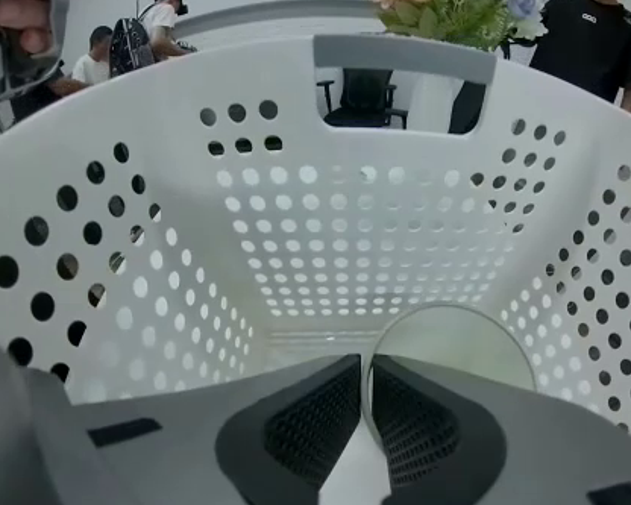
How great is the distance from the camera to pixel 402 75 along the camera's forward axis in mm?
1854

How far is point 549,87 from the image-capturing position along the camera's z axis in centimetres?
6.6

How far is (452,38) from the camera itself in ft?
0.65

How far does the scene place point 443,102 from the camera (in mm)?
282

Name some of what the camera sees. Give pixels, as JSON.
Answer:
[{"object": "basket", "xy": [390, 223]}, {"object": "pale round cup", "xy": [461, 348]}]

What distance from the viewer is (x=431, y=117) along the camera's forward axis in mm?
306

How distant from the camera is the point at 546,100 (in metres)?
0.07
